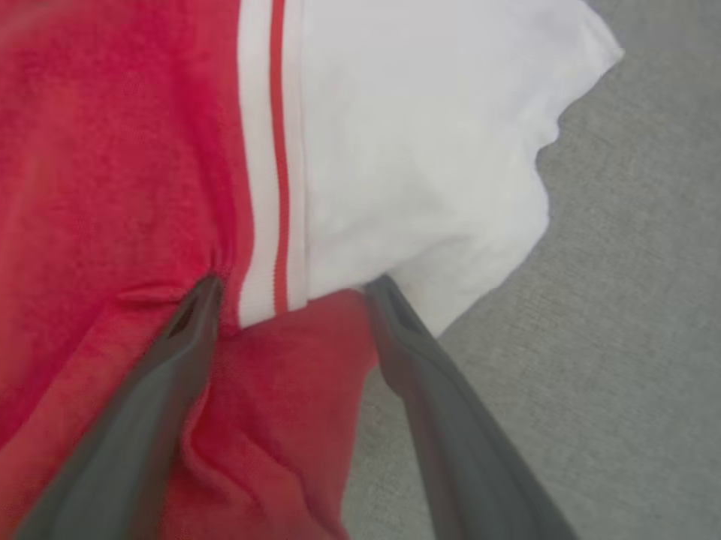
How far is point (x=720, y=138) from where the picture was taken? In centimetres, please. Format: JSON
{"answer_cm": 16.3}
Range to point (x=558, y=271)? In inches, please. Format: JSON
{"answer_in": 5.7}
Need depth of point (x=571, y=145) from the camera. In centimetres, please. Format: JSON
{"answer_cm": 14.9}
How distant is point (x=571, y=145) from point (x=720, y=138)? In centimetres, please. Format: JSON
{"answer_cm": 7.2}
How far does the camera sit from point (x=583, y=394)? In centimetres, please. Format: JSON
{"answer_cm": 14.7}
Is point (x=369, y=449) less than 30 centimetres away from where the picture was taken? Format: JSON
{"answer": true}
